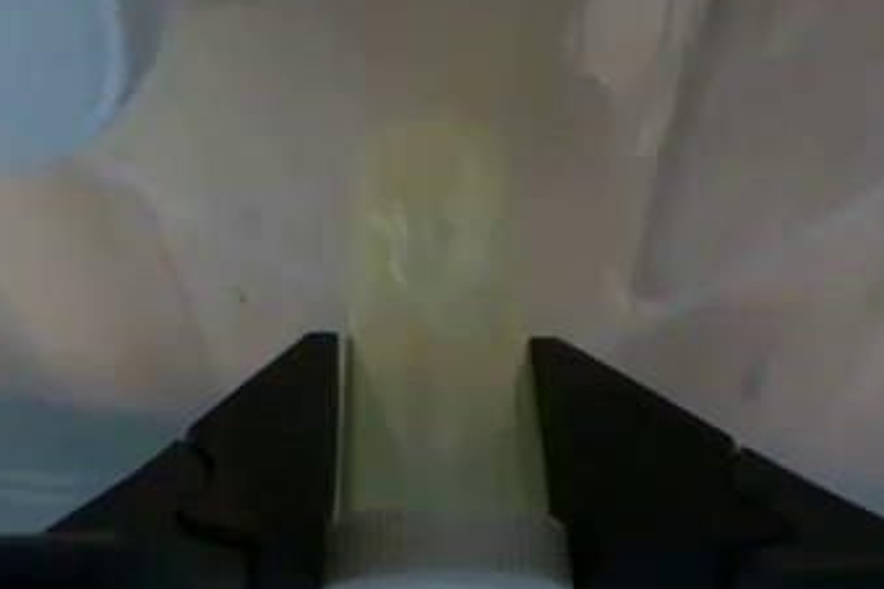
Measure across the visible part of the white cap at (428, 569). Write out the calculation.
Physical size ~ 2.3 cm
Opposite edges: (329, 569), (567, 569)
Size in the image = 567 - 329 = 238 px
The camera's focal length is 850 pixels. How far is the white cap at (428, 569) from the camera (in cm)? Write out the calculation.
Depth = focal length * physical size / size in the image = 850 * 2.3 / 238 = 8.2 cm
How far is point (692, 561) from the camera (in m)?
0.065
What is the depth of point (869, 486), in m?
0.193
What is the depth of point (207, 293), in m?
0.176
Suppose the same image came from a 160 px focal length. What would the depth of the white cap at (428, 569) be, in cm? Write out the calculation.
Depth = focal length * physical size / size in the image = 160 * 2.3 / 238 = 1.5 cm
